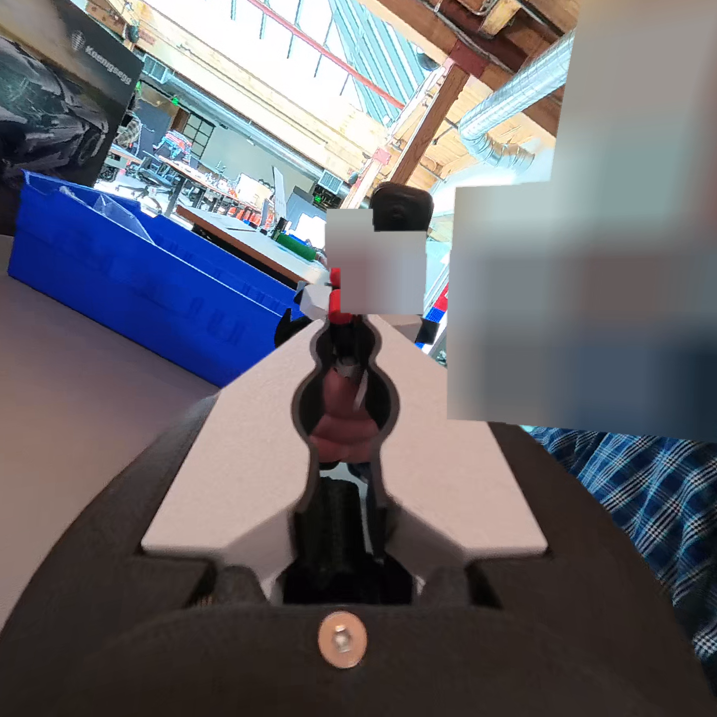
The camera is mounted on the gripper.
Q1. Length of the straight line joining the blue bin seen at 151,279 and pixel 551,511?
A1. 16.0 inches

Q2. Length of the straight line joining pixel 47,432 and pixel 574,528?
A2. 11.4 inches

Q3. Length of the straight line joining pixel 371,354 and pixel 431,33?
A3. 181.4 inches

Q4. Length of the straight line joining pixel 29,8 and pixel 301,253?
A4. 97.1 inches

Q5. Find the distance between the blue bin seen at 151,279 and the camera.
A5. 15.2 inches

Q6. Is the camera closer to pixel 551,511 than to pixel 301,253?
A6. yes

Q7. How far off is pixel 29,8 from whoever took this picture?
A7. 14.8 inches

